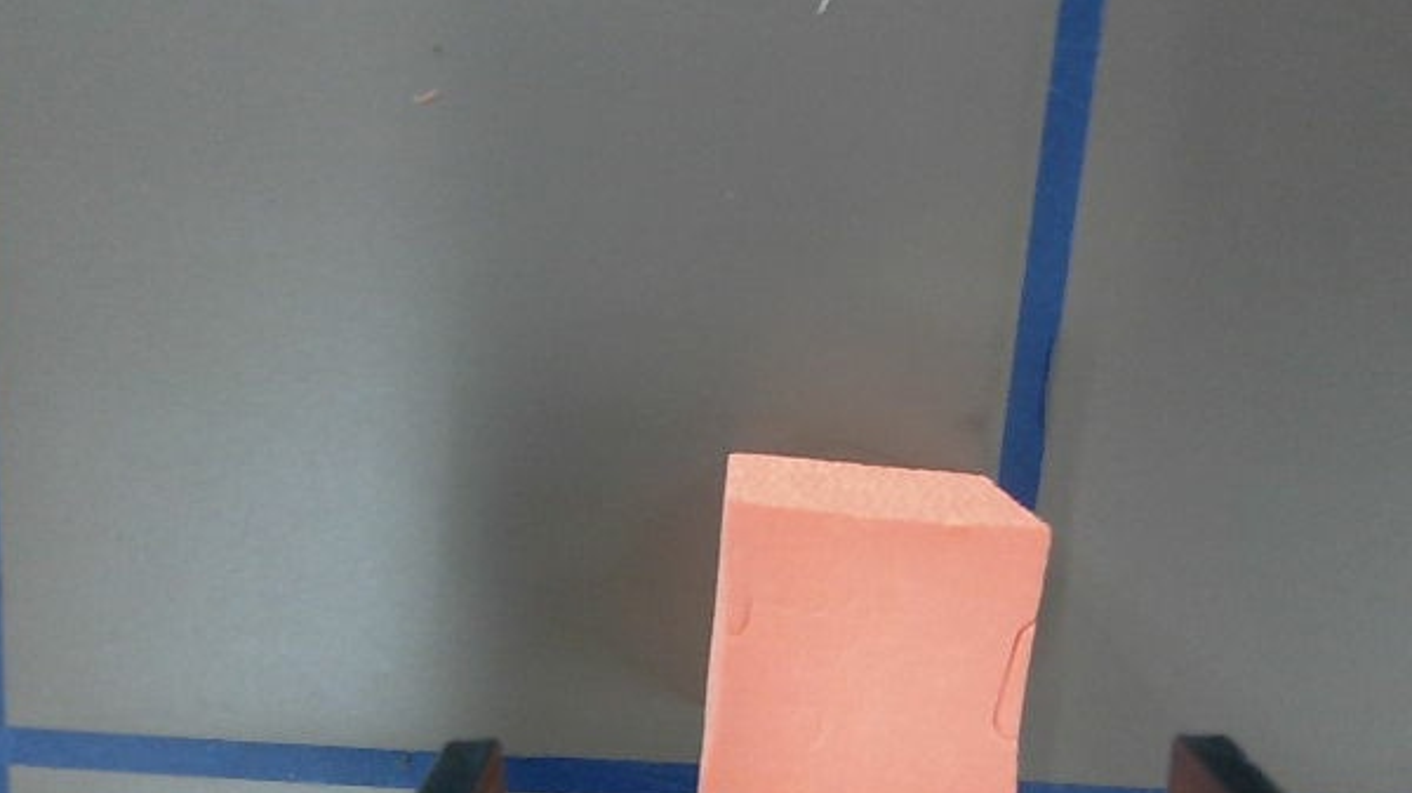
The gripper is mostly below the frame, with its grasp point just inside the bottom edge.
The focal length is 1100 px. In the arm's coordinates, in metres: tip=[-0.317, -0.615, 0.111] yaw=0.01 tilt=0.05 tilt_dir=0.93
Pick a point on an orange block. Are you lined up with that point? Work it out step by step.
Orange block: pixel (874, 652)
Spot straight below the gripper: (814, 674)
Gap right in the picture ≈ 0.011 m
Gap up in the picture ≈ 0.004 m
Picture right, in the arm's axes = (cos(yaw), sin(yaw)) = (cos(0.01), sin(0.01)) = (1.000, 0.010)
Picture up, in the arm's axes = (-sin(yaw), cos(yaw)) = (-0.010, 1.000)
Move = gap right × picture right + gap up × picture up = 0.011 × (1.000, 0.010) + 0.004 × (-0.010, 1.000) = (0.011, 0.004) m
Target = tip + move = (-0.317, -0.615) + (0.011, 0.004) = (-0.306, -0.611) m
Distance to move = √(0.011² + 0.004²) = 0.012 m
Lined up (within 0.02 m)? 0.012 < 0.02, so yes
